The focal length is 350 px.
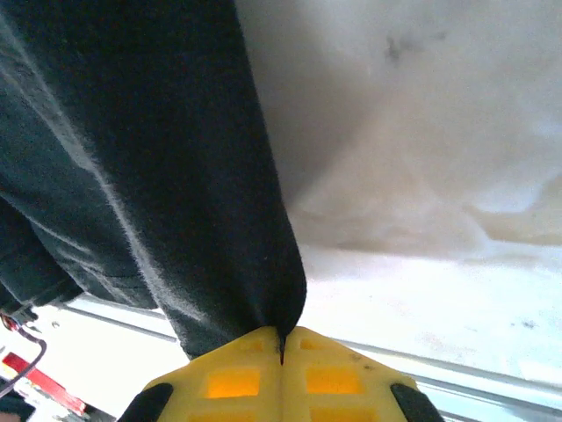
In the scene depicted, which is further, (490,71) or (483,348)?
(483,348)

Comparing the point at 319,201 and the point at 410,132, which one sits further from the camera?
the point at 319,201

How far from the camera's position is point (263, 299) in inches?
3.76

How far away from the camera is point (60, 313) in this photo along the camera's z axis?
1.004 ft

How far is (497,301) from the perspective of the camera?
0.318 feet

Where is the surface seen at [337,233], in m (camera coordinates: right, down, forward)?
(0.017, 0.006, 0.103)

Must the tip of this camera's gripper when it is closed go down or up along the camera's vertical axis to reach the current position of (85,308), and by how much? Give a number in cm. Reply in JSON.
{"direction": "down", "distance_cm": 3.8}

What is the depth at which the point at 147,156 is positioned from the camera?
0.234 feet

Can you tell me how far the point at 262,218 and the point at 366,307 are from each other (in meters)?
0.060

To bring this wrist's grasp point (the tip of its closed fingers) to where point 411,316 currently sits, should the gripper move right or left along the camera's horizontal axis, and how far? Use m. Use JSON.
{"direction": "right", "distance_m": 0.044}

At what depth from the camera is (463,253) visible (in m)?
0.090

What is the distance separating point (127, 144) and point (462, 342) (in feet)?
0.388

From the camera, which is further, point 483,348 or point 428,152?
point 483,348

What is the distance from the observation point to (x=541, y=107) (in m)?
0.061

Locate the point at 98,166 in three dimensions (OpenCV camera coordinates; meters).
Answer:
(-0.038, -0.010, 0.072)

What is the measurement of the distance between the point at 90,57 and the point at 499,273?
0.347ft

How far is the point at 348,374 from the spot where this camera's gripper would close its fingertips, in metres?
0.027

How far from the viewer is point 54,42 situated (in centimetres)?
6.1

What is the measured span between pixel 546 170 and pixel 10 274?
22.1 cm

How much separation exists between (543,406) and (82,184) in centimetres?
18.3

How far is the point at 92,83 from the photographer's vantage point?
6.4 cm

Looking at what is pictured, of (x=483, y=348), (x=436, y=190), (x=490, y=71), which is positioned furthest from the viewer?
(x=483, y=348)

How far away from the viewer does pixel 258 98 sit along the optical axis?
8.2 centimetres

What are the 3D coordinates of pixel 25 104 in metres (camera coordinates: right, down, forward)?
(-0.079, -0.034, 0.106)

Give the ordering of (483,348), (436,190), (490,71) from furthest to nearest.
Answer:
(483,348)
(436,190)
(490,71)

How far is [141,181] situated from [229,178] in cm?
1.9

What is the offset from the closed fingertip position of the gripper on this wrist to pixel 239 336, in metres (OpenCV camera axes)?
(-0.013, -0.001, 0.005)
